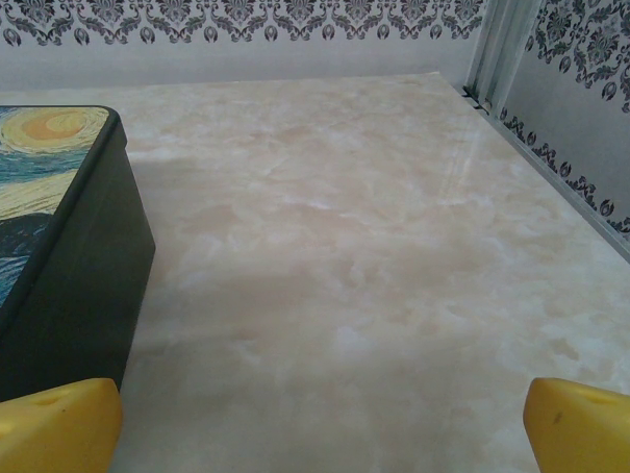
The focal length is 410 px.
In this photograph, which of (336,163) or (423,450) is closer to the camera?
(423,450)

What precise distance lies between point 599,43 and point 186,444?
1.409ft

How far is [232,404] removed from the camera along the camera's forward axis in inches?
7.00

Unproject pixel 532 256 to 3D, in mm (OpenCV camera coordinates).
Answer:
(137, 13, 253)

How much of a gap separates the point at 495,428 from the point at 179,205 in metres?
0.224

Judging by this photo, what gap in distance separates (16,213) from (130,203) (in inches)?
2.72

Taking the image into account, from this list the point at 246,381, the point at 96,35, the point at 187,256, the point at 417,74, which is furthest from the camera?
the point at 417,74

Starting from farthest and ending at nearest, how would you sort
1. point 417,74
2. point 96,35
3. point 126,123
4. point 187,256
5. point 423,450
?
1. point 417,74
2. point 96,35
3. point 126,123
4. point 187,256
5. point 423,450

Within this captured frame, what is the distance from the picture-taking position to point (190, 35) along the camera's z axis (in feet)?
1.338

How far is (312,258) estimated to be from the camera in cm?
24.5

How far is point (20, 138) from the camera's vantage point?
17.1 centimetres

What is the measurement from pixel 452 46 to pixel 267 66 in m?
0.210

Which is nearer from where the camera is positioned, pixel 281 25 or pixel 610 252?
pixel 610 252

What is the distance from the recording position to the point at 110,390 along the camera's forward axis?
0.090 meters

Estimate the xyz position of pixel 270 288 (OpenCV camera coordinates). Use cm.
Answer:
(-2.5, 2.9, 22.8)

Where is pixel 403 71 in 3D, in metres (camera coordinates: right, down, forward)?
(0.101, -0.189, 0.470)

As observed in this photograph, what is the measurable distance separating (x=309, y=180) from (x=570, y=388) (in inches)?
9.48

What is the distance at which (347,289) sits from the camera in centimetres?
22.9

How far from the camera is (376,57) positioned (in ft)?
1.493

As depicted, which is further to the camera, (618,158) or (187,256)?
(618,158)

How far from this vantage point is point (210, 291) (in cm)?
22.4

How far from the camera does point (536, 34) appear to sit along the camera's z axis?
419 mm

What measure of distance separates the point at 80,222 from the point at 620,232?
1.288ft
